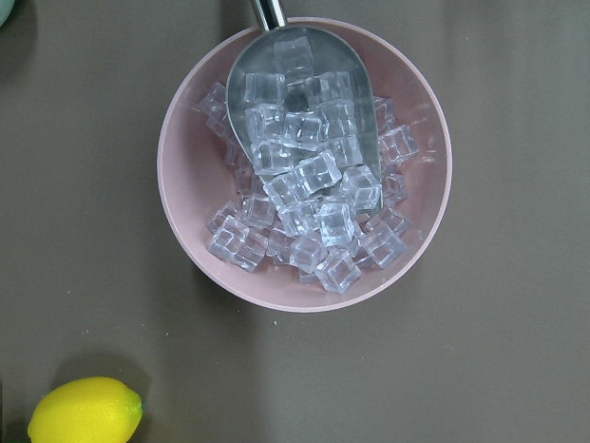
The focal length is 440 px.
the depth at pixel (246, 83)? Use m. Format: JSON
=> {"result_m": 0.297}
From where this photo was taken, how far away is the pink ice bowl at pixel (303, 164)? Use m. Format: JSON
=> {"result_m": 0.300}
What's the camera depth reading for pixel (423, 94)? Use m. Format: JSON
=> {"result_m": 0.302}
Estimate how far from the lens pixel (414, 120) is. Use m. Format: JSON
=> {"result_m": 0.325}
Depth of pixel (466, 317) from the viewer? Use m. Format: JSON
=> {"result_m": 0.393}
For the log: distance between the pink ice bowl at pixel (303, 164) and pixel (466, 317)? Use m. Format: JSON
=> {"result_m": 0.215}
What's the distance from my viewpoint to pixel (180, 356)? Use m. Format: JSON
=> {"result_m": 0.398}
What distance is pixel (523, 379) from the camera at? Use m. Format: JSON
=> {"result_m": 0.394}
